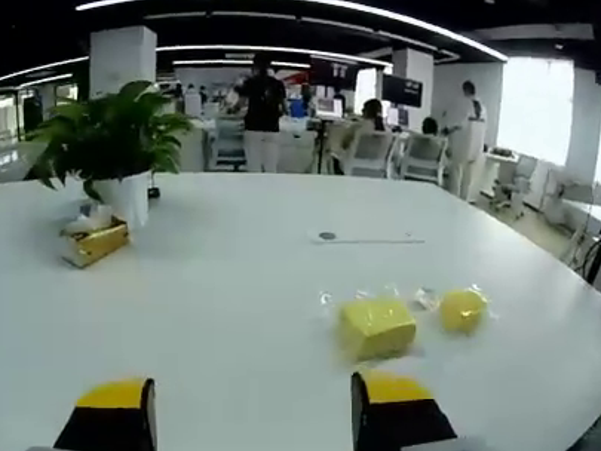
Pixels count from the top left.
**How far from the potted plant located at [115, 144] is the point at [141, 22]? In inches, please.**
I get 224 in.

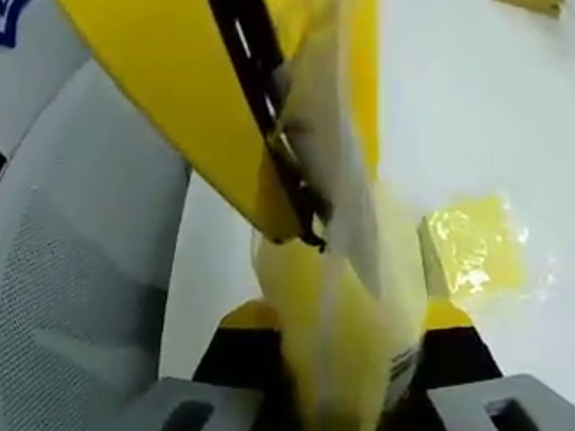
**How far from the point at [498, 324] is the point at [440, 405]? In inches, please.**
I get 11 in.

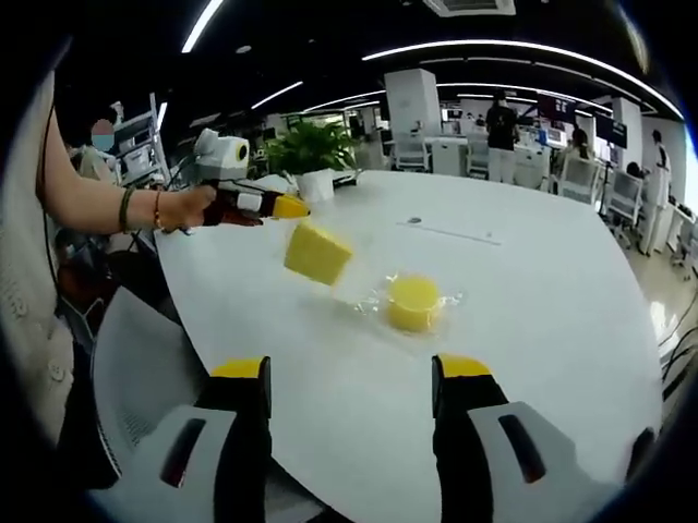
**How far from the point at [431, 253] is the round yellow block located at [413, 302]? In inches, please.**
I get 8 in.

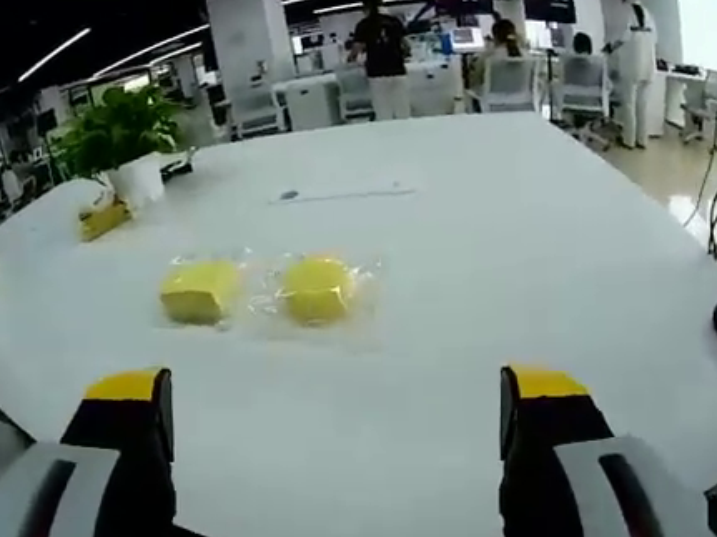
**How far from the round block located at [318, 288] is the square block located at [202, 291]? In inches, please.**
I get 6 in.

